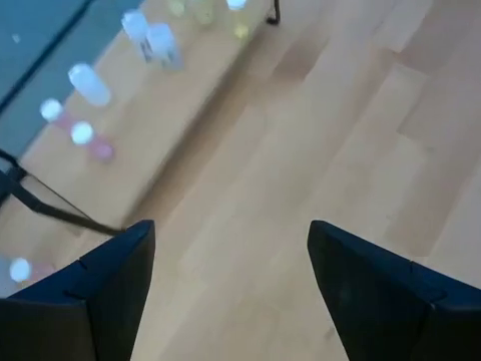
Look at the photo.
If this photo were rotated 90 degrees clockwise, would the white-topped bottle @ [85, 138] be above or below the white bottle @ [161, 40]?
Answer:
above
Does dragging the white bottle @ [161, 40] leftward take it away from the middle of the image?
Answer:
yes
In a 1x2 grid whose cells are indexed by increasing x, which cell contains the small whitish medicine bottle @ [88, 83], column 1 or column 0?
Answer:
column 0
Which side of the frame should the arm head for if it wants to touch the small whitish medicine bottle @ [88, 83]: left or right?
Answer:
left
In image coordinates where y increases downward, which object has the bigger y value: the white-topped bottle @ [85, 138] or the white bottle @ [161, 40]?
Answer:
the white-topped bottle
